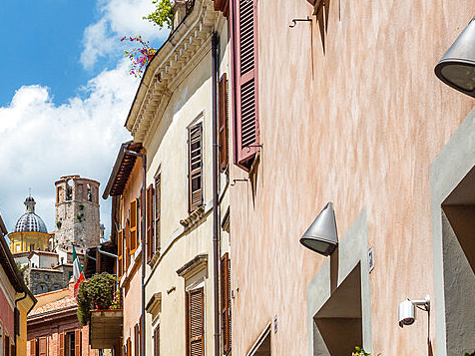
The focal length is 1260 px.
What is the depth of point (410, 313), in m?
6.281
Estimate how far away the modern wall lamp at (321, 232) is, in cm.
856.2
